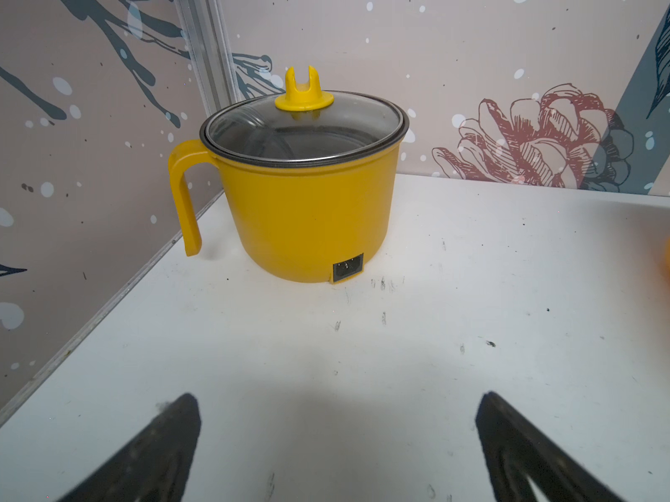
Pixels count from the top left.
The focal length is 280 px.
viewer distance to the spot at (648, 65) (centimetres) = 33
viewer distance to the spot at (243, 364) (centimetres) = 21
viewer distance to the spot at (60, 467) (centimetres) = 17
